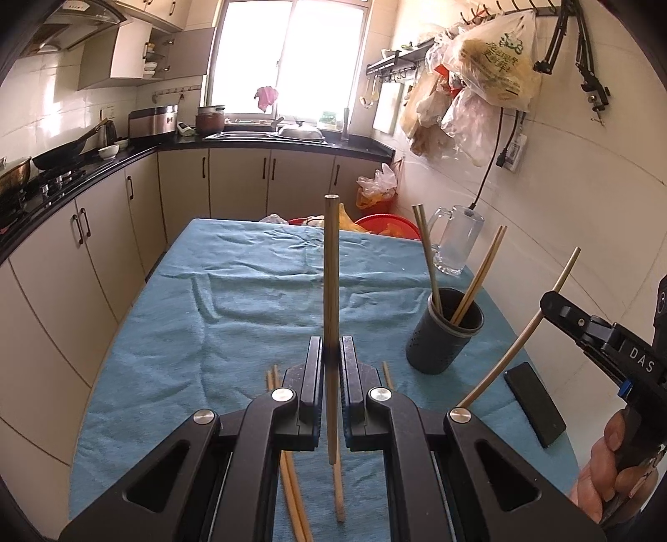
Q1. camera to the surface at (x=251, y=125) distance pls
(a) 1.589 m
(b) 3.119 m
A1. a

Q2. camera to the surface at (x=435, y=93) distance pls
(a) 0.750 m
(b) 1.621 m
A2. a

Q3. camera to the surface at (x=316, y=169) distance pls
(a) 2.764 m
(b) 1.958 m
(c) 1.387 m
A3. c

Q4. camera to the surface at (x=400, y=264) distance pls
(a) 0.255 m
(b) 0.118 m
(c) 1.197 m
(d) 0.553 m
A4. d

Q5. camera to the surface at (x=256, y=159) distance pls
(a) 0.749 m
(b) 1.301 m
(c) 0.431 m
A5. b

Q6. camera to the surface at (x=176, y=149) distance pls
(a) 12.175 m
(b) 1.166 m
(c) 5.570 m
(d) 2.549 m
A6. b

